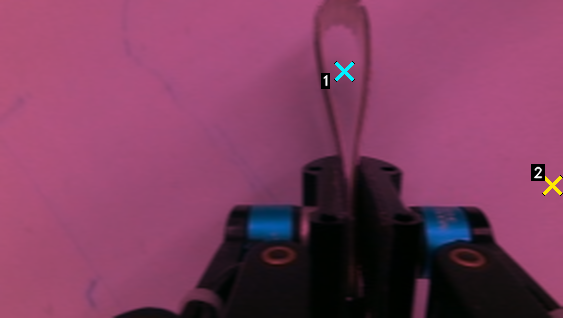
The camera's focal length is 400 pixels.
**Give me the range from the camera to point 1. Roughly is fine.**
127 millimetres

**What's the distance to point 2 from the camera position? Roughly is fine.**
109 millimetres

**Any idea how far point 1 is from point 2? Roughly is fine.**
69 millimetres

